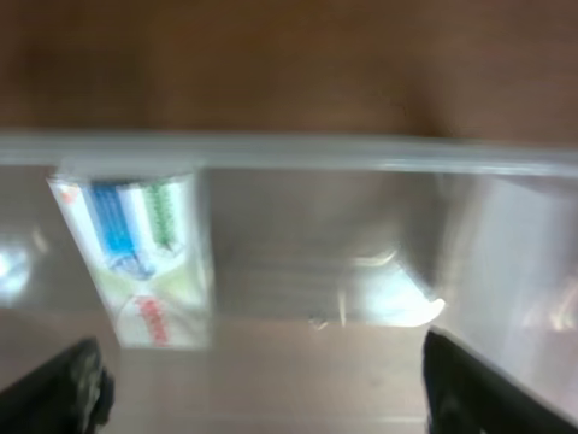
Q: Determine whether the gripper is lined up with the container at x=379, y=236 to a tolerance of 0.05 meters. Return a boolean.
A: false
